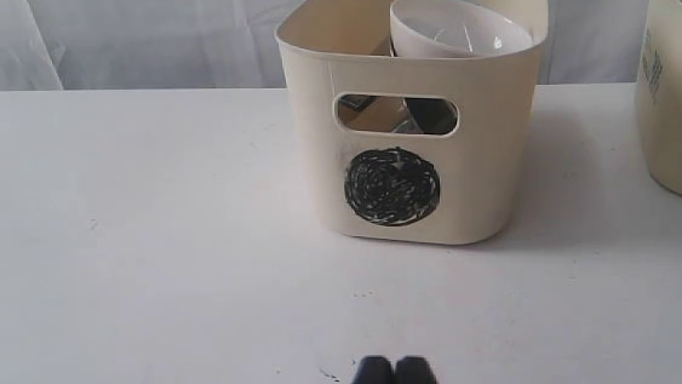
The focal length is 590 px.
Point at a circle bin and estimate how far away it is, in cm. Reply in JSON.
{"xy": [389, 185], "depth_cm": 40.5}
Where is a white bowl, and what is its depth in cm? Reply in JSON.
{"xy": [431, 26], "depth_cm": 47.9}
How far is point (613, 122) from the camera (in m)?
0.62
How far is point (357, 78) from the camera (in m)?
0.35
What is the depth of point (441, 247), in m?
0.44
